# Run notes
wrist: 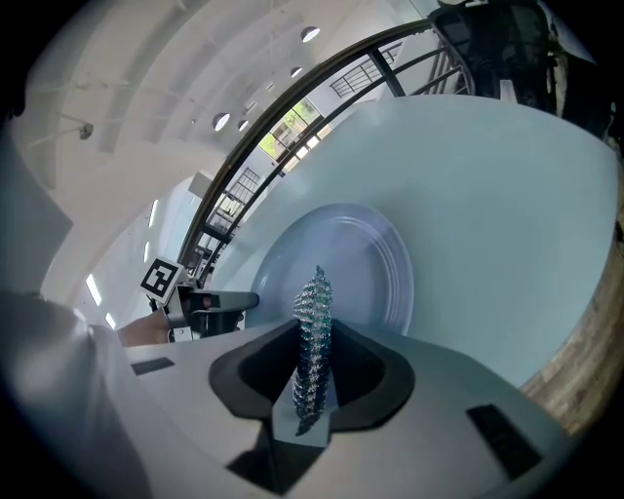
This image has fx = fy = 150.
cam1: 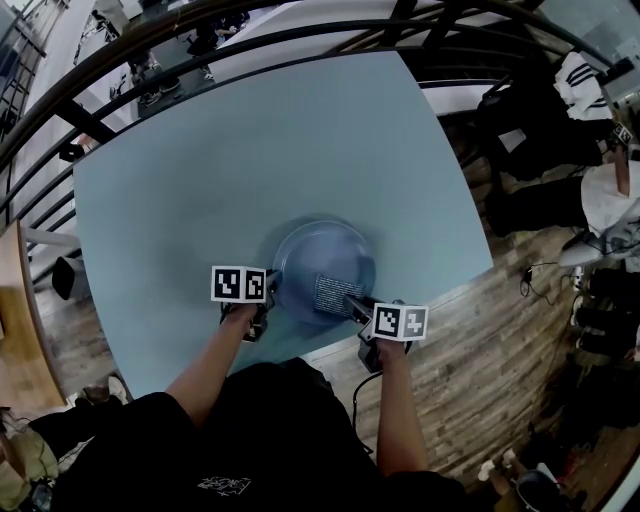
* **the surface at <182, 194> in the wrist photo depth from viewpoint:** 396.5 centimetres
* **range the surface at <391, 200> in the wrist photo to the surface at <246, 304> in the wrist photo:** 27.9 centimetres
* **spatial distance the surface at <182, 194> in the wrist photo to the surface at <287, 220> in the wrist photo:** 603.7 centimetres
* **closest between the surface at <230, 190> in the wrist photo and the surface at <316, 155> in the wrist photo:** The surface at <316, 155> in the wrist photo
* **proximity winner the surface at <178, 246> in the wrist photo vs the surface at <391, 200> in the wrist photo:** The surface at <391, 200> in the wrist photo
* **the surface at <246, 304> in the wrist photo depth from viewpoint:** 22.7 centimetres
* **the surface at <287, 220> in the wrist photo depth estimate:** 39.9 centimetres
